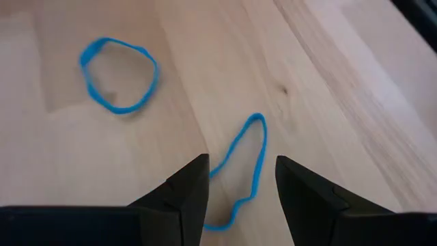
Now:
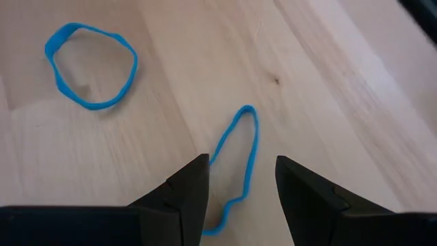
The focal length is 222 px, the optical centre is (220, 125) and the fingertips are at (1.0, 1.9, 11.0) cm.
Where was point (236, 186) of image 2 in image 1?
[245, 187]
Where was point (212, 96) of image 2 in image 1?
[225, 104]
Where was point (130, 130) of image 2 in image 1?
[150, 133]
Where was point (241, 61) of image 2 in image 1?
[252, 72]
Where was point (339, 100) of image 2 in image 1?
[345, 110]
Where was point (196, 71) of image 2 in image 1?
[211, 81]
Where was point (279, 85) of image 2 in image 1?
[287, 95]
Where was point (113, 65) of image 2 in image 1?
[136, 75]
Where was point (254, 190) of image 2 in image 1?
[261, 191]
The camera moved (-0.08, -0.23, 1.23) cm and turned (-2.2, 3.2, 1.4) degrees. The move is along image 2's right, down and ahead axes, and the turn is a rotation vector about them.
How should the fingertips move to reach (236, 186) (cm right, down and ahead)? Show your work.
Match in image 1: (245, 187)
Lens distortion: small
Corrected for the turn = (245, 187) rotated by (2.2, -3.2, -1.4) degrees = (234, 177)
Shift in y = 177 - 186 = -9 px, too small to triangulate
Estimated depth ≈ 13.0 cm
Right of the camera = (x - centre x) * depth / focal length = (236 - 220) * 13.0 / 222 = 0.9 cm
Down from the camera = (y - centre y) * depth / focal length = (186 - 125) * 13.0 / 222 = 3.6 cm
Offset = (right, down, depth) - fingertips = (0.9, 3.6, 13.0) - (1.0, 1.9, 11.0) = (-0.1, 1.7, 2.0) cm
Between the fingers? no
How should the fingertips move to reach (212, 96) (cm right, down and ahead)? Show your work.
Match in image 1: (225, 104)
Lens distortion: small
Corrected for the turn = (225, 104) rotated by (2.2, -3.2, -1.4) degrees = (212, 95)
Shift in y = 95 - 96 = -1 px, too small to triangulate
Estimated depth ≈ 14.6 cm
Right of the camera = (x - centre x) * depth / focal length = (212 - 220) * 14.6 / 222 = -0.5 cm
Down from the camera = (y - centre y) * depth / focal length = (96 - 125) * 14.6 / 222 = -1.9 cm
Offset = (right, down, depth) - fingertips = (-0.5, -1.9, 14.6) - (1.0, 1.9, 11.0) = (-1.5, -3.8, 3.6) cm
Between the fingers? no
